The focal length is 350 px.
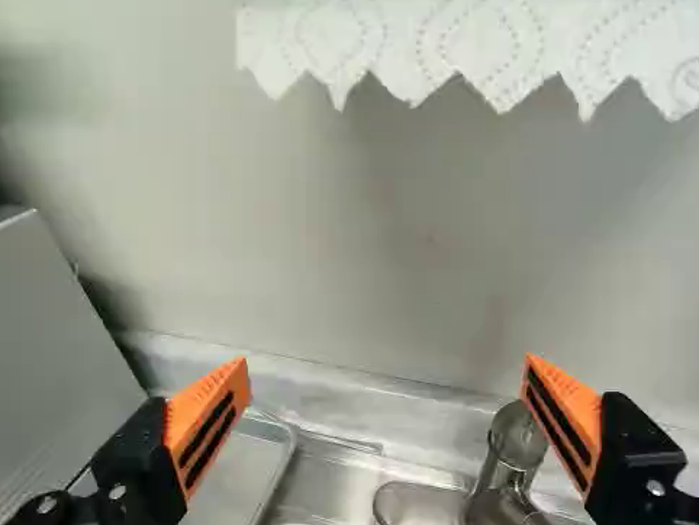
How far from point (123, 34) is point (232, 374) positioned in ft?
1.079

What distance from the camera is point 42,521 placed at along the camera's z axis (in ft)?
0.322

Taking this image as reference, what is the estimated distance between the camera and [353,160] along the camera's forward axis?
31.7cm

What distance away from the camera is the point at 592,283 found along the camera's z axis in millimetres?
300

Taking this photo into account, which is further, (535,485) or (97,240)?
(97,240)

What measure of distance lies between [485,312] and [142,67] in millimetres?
397

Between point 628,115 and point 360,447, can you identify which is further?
point 360,447

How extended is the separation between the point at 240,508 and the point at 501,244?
1.371 feet

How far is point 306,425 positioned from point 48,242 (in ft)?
1.204

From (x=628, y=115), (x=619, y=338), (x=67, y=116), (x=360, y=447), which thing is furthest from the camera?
(x=360, y=447)

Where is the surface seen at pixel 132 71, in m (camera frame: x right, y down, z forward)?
(-0.196, -0.172, 0.343)

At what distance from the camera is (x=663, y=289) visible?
0.925 ft

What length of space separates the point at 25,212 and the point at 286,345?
297 millimetres

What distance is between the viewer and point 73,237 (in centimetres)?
48.6

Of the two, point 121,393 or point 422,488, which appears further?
point 121,393

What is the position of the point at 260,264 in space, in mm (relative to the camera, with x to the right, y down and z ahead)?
(-102, 4, 412)

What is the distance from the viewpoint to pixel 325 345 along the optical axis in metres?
0.448

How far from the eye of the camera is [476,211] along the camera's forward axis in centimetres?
30.3

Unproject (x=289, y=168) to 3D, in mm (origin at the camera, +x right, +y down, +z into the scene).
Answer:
(-56, -87, 341)

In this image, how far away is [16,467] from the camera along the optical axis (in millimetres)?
363

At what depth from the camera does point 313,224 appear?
0.363 meters

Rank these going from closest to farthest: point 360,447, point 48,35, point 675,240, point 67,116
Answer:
point 675,240, point 48,35, point 67,116, point 360,447

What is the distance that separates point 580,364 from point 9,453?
23.35 inches
